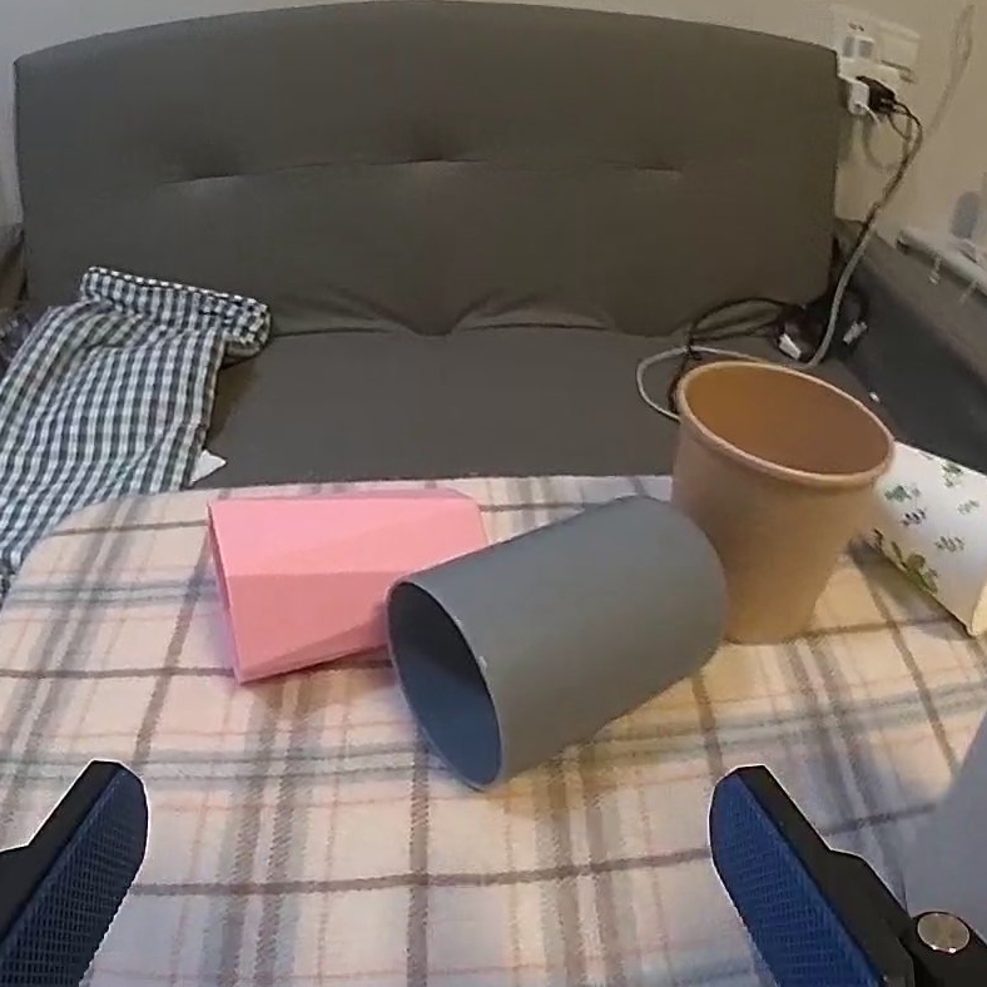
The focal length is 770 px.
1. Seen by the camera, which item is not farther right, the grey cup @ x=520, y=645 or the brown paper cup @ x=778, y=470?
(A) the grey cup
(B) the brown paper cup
(A)
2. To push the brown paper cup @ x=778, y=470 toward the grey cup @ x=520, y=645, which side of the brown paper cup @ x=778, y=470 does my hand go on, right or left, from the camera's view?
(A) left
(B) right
(B)
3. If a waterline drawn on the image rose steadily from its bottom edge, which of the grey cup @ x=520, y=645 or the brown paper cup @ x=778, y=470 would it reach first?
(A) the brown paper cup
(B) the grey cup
(B)
